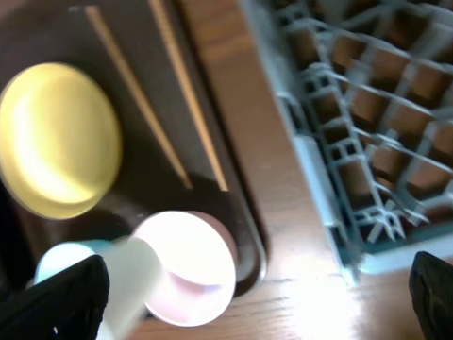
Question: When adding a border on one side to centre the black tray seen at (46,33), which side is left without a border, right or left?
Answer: Right

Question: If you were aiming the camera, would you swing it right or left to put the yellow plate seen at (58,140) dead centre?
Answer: Left

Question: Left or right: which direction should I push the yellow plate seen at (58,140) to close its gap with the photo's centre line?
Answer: Right

